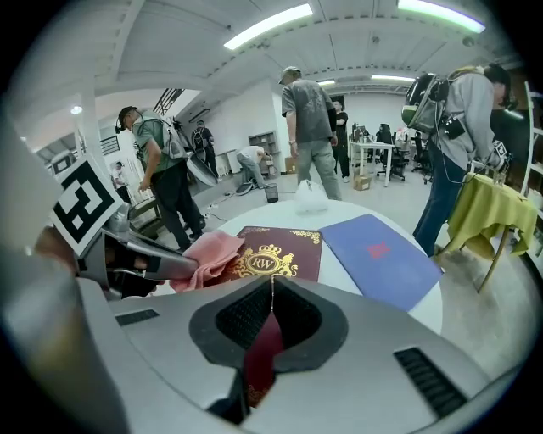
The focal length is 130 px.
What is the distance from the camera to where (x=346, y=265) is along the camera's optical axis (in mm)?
181

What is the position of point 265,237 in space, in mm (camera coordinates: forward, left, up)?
(215, 12, -42)

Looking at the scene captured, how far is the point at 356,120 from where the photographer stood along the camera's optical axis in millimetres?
3404

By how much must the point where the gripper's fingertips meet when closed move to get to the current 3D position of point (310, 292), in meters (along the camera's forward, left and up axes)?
(-0.036, -0.030, 0.004)

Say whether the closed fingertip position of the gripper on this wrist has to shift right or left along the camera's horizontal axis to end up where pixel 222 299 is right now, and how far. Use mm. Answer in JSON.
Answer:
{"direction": "left", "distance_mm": 20}

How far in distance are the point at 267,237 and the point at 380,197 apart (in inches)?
86.86

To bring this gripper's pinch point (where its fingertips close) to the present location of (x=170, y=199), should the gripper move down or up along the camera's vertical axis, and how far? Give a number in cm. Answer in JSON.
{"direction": "up", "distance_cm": 18.2}

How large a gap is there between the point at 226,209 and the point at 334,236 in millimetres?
2160

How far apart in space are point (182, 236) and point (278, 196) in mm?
1653

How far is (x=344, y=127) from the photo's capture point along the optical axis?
2.01m

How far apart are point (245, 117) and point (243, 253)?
4304mm

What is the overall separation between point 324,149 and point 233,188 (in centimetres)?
266.6

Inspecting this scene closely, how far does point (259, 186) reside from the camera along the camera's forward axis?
2.87 metres

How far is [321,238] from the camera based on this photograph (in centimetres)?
18.7

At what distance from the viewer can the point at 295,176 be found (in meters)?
3.33

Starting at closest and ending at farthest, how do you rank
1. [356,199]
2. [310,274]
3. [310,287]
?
[310,287]
[310,274]
[356,199]

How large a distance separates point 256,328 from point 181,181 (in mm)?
1468

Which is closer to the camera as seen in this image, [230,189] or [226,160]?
[230,189]

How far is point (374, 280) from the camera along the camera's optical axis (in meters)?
0.14

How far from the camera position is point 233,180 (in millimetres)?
3402

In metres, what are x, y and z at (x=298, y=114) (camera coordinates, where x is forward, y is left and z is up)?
(0.937, -0.216, 0.854)

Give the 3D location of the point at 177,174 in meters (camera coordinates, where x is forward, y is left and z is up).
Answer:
(1.055, 0.928, 0.378)

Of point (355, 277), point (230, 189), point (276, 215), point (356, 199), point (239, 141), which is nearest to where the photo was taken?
point (355, 277)

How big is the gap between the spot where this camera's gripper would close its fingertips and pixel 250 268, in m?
0.07

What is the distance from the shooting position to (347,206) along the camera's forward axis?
0.33 meters

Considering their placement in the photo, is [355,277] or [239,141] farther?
[239,141]

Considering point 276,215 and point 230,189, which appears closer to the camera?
point 276,215
